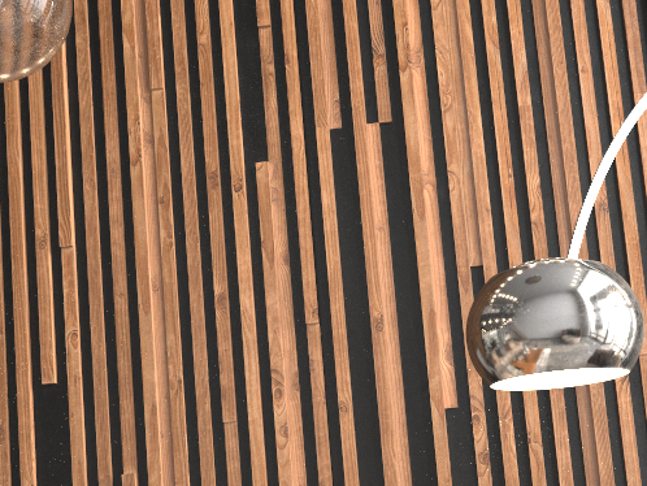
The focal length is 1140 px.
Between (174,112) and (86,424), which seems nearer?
(86,424)

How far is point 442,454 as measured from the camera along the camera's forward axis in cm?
354

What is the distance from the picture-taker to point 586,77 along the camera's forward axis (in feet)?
12.6

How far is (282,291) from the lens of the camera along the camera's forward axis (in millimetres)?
3769

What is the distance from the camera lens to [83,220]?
3925 mm

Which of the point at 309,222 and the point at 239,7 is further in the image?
the point at 239,7

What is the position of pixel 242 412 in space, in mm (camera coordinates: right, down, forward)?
(-265, 554, 3691)

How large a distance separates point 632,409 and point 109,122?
6.53ft

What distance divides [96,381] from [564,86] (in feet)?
5.99

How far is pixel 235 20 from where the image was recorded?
4.04 metres

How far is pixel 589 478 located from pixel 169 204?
1650 millimetres

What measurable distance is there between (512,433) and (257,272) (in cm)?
99

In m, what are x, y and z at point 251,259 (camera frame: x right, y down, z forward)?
(-0.24, 0.06, 3.82)

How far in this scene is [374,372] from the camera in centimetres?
367

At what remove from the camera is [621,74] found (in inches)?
151

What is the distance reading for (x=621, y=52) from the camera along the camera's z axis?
3847 millimetres

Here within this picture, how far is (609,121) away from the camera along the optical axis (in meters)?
3.79

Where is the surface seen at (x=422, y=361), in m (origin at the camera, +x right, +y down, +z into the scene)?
(0.32, 0.39, 3.66)

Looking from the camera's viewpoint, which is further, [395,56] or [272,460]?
[395,56]

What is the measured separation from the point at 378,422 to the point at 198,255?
82 cm

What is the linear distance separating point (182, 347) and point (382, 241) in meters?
0.75
